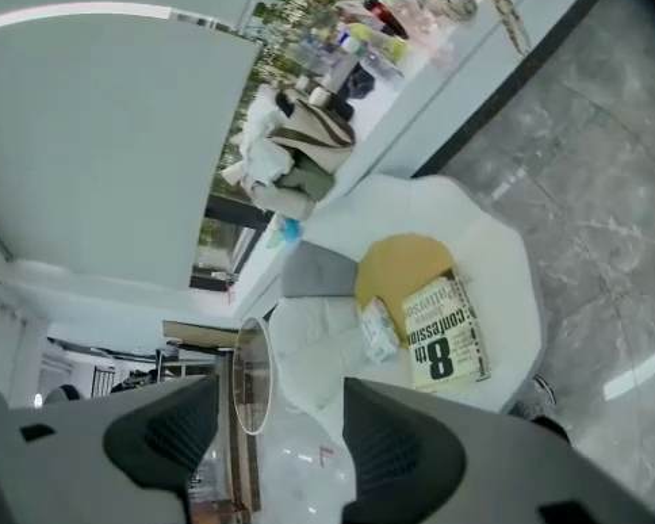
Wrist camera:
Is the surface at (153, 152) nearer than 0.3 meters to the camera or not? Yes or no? No
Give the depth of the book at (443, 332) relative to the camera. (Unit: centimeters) 44 centimeters from the camera.
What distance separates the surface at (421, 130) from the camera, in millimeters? Around 678 millimeters.
